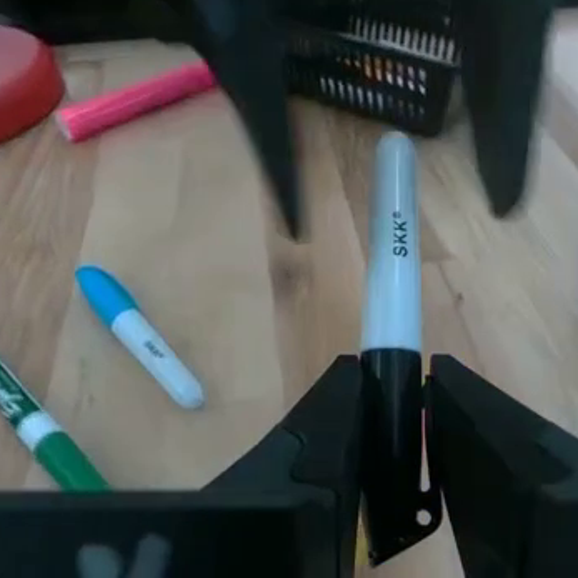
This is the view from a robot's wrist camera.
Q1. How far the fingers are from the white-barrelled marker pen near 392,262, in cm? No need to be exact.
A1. 2

